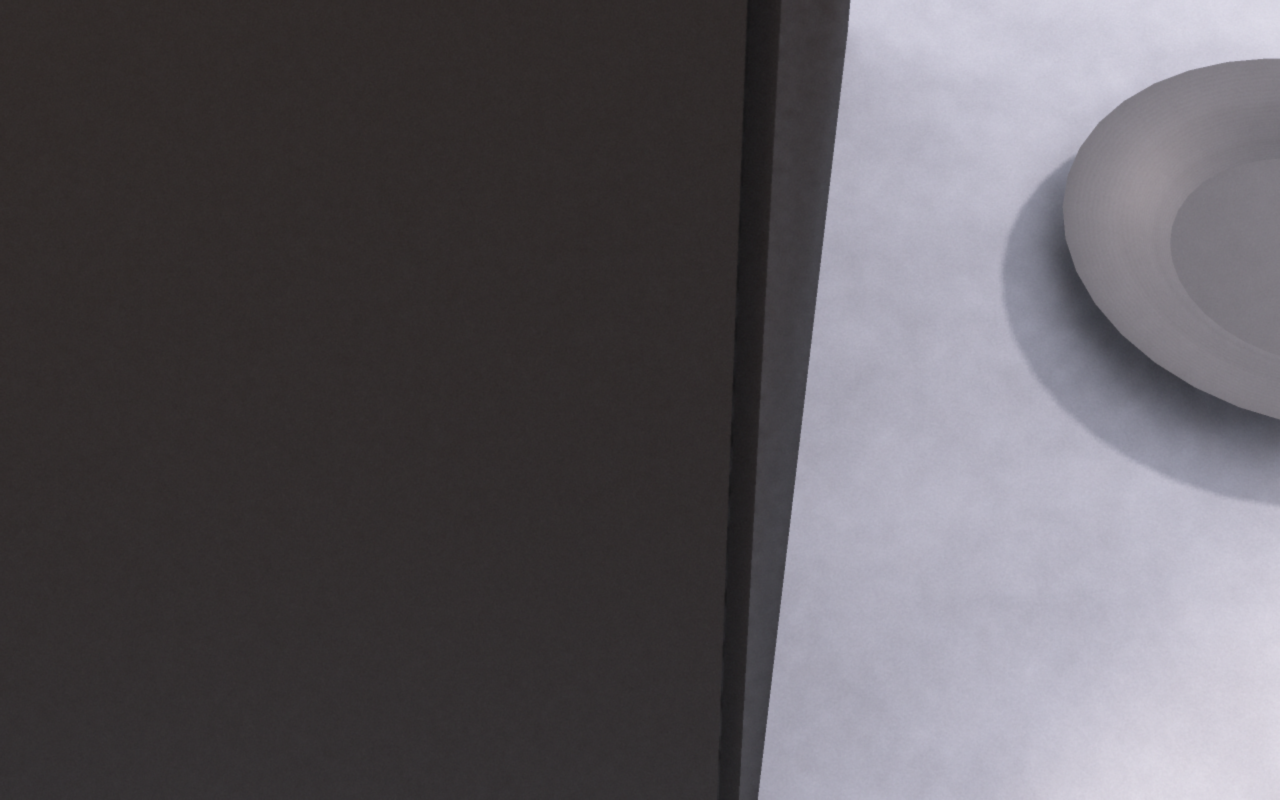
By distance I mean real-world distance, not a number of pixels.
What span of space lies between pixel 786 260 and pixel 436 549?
0.235 feet

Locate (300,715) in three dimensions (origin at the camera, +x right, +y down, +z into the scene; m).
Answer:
(-0.057, 0.053, 0.380)

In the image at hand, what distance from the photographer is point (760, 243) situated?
0.929 ft

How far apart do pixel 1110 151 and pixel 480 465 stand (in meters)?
0.376

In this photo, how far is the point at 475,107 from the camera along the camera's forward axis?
26.6 cm

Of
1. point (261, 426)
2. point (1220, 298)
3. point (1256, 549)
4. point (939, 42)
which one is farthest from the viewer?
point (939, 42)

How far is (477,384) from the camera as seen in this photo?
0.306 meters

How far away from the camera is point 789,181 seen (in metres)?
0.333

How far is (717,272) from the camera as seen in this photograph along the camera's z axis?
0.926ft

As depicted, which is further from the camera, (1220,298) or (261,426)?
(1220,298)

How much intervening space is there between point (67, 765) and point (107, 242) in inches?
5.66

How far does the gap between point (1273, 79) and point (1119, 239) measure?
0.273ft

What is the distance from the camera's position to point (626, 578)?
0.336 m

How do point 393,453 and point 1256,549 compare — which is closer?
point 393,453

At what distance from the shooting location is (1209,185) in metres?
0.655

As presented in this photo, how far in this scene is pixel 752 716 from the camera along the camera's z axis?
0.420 m

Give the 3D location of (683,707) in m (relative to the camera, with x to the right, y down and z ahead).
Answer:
(0.007, 0.049, 0.361)

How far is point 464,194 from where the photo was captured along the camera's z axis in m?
0.278

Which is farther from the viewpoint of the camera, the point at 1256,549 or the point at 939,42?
the point at 939,42

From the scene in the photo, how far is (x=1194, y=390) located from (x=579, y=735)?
293mm

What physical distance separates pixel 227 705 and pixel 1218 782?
0.260 metres

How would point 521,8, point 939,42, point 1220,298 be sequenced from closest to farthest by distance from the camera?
point 521,8 < point 1220,298 < point 939,42

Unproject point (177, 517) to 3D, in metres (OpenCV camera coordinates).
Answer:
(-0.069, 0.018, 0.340)
